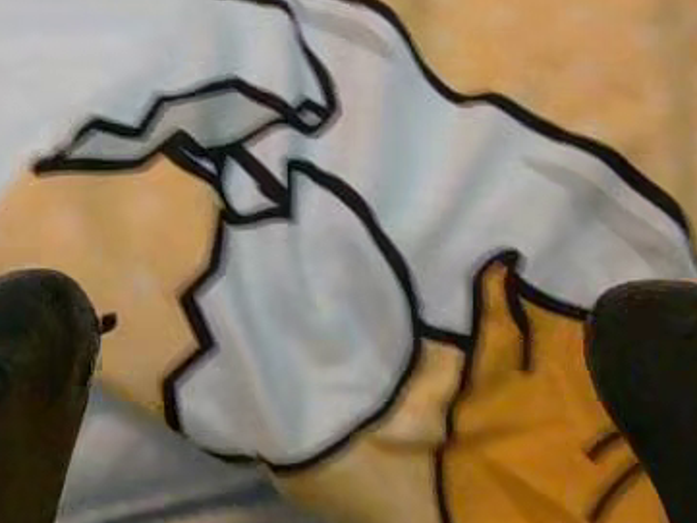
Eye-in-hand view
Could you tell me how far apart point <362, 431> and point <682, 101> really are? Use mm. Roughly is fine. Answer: ~181 mm
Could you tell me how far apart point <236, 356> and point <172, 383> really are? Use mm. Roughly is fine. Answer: ~23 mm
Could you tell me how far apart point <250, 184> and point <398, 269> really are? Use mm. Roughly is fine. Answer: ~61 mm
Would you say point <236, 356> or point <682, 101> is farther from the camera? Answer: point <682, 101>
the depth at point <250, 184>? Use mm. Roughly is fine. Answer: ~278 mm
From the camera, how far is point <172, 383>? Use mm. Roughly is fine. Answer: ~255 mm
